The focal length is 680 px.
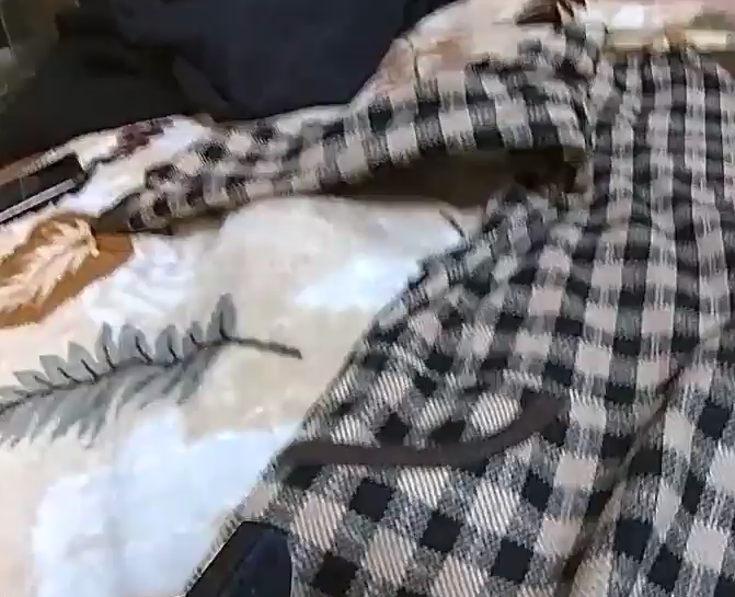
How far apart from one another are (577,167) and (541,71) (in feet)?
0.21

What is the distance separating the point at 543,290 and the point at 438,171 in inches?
4.94

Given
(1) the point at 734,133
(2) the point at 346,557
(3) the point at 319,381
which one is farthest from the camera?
(1) the point at 734,133

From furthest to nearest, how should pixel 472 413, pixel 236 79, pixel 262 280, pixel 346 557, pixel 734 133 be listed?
1. pixel 236 79
2. pixel 734 133
3. pixel 262 280
4. pixel 472 413
5. pixel 346 557

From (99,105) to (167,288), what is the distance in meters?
0.33

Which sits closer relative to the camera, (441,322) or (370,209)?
(441,322)

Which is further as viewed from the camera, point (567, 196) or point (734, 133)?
point (734, 133)

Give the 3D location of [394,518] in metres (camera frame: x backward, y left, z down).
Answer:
(-0.210, -0.007, 0.070)

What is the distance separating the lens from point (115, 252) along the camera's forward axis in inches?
15.82

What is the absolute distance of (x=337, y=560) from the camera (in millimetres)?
202

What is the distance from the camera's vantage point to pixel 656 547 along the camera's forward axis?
17.8 centimetres

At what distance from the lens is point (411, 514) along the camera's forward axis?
0.693 ft

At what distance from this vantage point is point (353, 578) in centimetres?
20.1

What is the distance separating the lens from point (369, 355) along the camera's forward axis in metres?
0.28

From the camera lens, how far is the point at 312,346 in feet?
0.96

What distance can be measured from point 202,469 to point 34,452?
0.10 m

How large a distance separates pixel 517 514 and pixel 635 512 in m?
0.04

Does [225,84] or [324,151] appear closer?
[324,151]

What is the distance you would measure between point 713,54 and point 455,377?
360mm

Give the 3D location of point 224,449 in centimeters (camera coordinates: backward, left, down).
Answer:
(-26.2, 5.9, 5.8)

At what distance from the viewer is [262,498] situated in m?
0.22

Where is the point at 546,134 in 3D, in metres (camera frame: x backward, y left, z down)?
(-0.316, -0.085, -0.081)

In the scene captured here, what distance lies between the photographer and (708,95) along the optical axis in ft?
1.41
